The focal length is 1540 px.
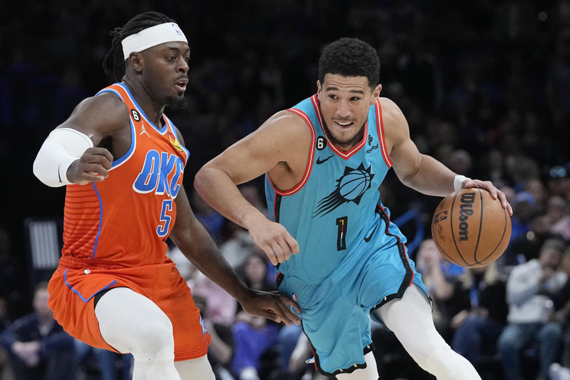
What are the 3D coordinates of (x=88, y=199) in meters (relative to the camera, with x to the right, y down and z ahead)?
(-0.92, 0.04, 7.22)

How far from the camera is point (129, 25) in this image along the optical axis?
7.95m

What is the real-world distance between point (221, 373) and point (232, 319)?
2.92 feet

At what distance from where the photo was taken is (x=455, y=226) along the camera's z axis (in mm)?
7804

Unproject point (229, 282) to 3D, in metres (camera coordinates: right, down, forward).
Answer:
(-0.30, 0.50, 8.33)

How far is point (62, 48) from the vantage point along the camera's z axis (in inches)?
851

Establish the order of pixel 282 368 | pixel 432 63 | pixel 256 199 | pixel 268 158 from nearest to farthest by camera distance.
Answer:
pixel 268 158 → pixel 282 368 → pixel 256 199 → pixel 432 63

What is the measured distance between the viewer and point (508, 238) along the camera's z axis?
26.3 ft

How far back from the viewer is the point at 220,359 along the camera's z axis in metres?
14.1

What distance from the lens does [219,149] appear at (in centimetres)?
1964

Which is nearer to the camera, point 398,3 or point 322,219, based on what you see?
point 322,219

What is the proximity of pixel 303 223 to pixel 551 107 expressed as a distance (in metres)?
13.1

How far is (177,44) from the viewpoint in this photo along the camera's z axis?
7793 millimetres

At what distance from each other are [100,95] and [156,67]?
57cm

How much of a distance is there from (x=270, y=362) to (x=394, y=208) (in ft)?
7.79

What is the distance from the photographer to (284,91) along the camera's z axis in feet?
68.5

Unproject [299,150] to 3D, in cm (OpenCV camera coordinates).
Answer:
(7, -20, 761)

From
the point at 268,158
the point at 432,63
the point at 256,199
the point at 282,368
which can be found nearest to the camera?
the point at 268,158

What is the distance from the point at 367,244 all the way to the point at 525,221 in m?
8.05

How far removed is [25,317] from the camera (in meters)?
15.3

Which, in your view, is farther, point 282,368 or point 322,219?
point 282,368

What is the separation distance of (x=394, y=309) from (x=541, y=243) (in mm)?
7774

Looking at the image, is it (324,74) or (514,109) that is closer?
(324,74)
